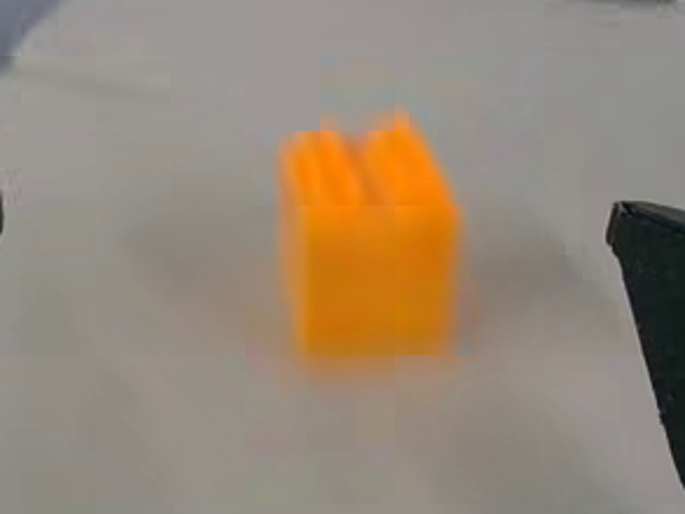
Query: For this image, determine the depth of the spot at pixel <405, 332>. (Unit: m) Format: JSON
Result: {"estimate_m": 0.208}
Query: Find the depth of the spot at pixel <405, 288>. (Unit: m) Format: JSON
Result: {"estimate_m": 0.205}
Query: Tell me how far into the scene the spot at pixel <234, 323> sits, measured from the camera. (Unit: m) Format: JSON
Result: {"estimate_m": 0.214}
Query: What's the camera's distance to the spot at pixel <440, 381>? (Unit: m) Format: JSON
Result: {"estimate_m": 0.201}
Query: How far away from the viewer does the spot at pixel <679, 17> sit? (Unit: m) Format: JSON
Result: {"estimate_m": 0.359}
Query: From where this photo was taken, how far away is the spot at pixel <24, 122>? (Unit: m) Format: JSON
Result: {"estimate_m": 0.302}
